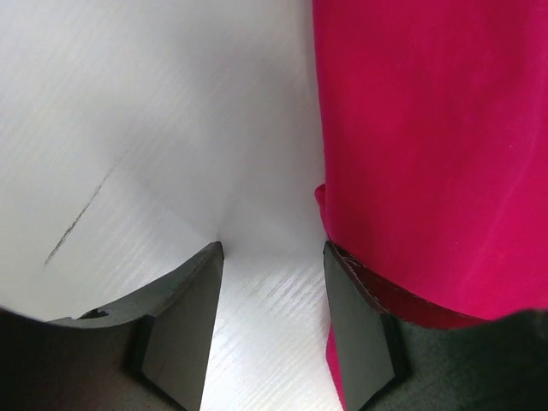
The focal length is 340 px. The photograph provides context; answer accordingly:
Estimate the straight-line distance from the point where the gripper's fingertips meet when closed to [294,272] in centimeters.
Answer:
1.5

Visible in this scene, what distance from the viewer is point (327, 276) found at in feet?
0.466

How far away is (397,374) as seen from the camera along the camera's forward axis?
0.060 meters

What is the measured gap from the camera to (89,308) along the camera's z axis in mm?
160

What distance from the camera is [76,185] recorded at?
0.466ft

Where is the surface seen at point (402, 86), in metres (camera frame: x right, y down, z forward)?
(0.049, -0.048, 0.128)

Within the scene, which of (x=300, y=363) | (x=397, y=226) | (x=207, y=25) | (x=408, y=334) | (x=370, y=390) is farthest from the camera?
(x=300, y=363)

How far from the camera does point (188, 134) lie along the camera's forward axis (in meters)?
0.135

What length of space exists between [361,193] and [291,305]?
61 mm

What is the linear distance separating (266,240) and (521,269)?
116mm

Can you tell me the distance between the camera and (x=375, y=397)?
75 millimetres

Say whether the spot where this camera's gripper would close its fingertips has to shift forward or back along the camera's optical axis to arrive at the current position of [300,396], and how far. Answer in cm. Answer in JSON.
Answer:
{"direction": "forward", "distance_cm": 2.3}

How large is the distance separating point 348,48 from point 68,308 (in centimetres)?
17.0

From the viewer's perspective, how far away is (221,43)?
0.125 m

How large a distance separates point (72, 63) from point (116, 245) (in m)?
0.076

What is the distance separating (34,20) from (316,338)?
0.176m

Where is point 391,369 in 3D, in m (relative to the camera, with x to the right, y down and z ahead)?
(0.022, 0.030, 0.063)

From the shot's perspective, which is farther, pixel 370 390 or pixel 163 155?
pixel 163 155

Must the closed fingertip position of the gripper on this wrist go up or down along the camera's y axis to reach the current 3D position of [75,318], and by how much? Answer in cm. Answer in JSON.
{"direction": "down", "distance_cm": 3.5}

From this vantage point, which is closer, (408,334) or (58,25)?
(408,334)

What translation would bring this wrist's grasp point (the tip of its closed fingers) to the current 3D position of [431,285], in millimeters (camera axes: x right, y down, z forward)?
(72, 17, 2)

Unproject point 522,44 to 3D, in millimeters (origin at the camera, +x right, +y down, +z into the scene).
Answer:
(90, -61, 121)

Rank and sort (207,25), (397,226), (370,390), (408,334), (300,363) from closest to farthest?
(408,334), (370,390), (207,25), (397,226), (300,363)

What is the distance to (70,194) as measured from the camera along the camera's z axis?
0.470 feet

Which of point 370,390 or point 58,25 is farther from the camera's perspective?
point 58,25

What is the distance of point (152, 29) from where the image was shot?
124mm

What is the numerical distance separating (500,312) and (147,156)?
175 mm
